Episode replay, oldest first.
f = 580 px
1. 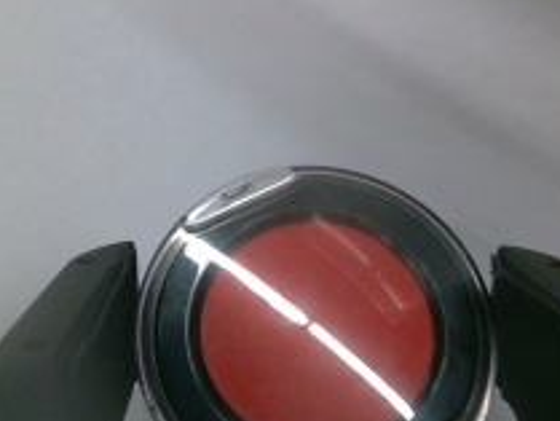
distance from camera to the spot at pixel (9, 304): 5 inches
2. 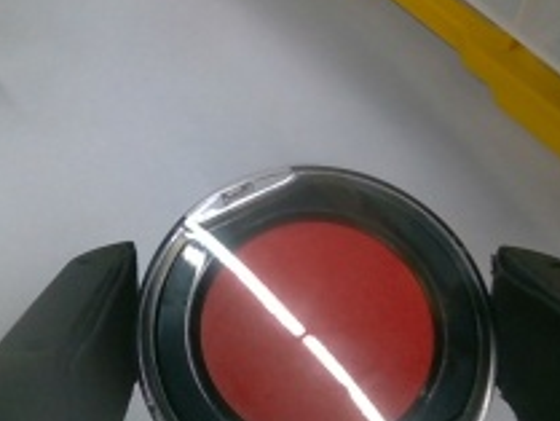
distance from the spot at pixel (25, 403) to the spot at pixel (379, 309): 2 inches
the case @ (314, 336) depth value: 3 inches
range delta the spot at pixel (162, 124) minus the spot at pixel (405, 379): 8 inches
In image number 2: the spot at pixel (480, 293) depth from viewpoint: 4 inches
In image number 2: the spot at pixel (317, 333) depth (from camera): 3 inches
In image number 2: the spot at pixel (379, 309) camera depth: 3 inches
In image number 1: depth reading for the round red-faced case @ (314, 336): 3 inches
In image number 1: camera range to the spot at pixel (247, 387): 3 inches
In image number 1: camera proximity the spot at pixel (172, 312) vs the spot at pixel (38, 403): the spot at pixel (38, 403)
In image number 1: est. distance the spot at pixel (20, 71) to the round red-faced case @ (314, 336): 5 inches
